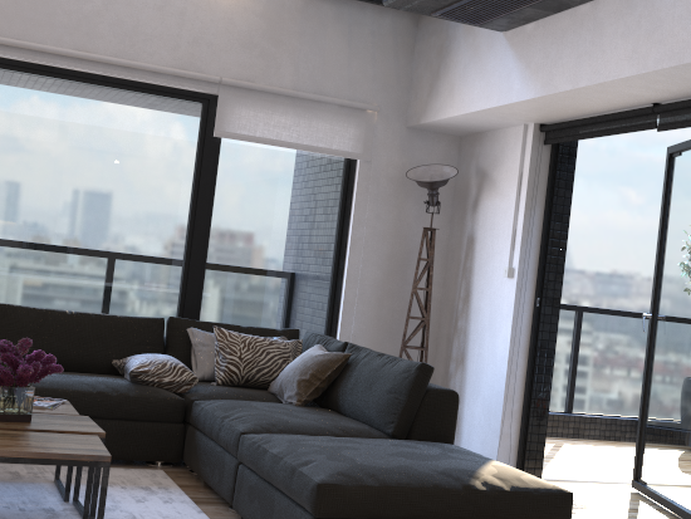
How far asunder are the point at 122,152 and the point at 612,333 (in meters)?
4.44

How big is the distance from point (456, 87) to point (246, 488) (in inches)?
120

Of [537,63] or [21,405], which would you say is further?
[537,63]

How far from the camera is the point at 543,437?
650 cm

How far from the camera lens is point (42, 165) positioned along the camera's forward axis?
6.56 meters

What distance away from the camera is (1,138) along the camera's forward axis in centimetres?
648

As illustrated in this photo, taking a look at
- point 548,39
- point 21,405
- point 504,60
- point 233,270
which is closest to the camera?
point 21,405

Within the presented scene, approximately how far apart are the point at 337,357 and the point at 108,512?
1.54 meters

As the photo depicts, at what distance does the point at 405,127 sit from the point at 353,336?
139 cm

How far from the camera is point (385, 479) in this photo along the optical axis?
12.5 ft

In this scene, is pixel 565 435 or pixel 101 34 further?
pixel 565 435

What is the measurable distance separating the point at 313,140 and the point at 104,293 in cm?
158

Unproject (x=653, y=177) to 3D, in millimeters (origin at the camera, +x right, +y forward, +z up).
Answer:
(12231, 43575, 3237)

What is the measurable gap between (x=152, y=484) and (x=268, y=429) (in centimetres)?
70

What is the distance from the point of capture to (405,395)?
16.1 ft

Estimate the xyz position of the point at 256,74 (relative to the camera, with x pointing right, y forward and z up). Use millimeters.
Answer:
(-543, 6890, 1138)

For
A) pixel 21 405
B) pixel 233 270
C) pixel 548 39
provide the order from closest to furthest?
pixel 21 405 < pixel 548 39 < pixel 233 270

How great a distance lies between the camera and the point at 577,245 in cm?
4407

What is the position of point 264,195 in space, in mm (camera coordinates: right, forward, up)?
(-505, 7009, 402)

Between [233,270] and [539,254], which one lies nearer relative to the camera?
[539,254]

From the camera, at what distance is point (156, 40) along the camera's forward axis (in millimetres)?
6678

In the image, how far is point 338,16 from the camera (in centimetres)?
706

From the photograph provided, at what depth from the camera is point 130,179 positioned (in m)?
6.72
